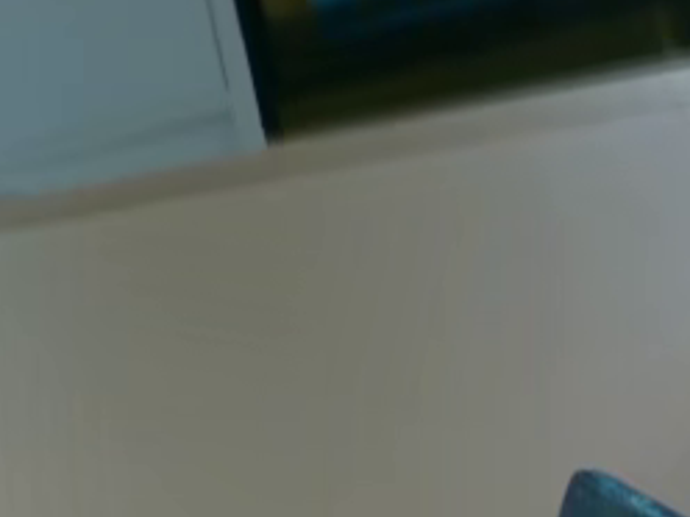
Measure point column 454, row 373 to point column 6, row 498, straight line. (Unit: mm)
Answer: 356
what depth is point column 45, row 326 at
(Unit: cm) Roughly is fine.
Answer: 71
